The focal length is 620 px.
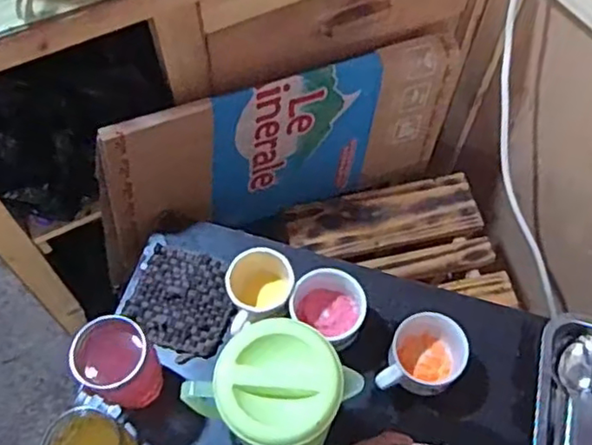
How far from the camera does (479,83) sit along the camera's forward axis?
1010 millimetres

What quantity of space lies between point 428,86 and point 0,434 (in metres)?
1.23

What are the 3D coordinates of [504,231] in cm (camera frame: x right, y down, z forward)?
(38.9, 1.7, 115.7)

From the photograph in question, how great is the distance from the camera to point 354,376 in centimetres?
54.5

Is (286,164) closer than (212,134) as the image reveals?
No

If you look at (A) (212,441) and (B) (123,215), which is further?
(B) (123,215)

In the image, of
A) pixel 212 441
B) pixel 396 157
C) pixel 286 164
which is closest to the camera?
pixel 212 441

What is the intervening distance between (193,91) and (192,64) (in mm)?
39

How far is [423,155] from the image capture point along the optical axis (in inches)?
40.80

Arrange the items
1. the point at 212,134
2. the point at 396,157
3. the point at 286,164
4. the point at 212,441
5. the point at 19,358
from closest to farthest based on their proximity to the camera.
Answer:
the point at 212,441, the point at 212,134, the point at 286,164, the point at 396,157, the point at 19,358

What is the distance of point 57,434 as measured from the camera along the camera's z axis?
60.8 centimetres

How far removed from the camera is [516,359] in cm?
74.5

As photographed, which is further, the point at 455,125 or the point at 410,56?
the point at 455,125

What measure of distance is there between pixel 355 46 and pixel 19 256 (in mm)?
568

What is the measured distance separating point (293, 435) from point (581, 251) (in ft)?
2.23

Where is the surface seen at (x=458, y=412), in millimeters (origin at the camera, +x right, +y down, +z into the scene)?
(189, 220, 720)

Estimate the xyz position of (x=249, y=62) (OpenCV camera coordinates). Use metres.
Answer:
(-0.061, -0.209, 0.811)

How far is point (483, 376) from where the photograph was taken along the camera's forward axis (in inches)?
28.48

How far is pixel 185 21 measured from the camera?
68.8 centimetres

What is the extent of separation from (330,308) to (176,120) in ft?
0.96

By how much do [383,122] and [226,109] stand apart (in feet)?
0.91

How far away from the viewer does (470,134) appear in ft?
3.59

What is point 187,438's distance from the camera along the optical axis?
729 mm
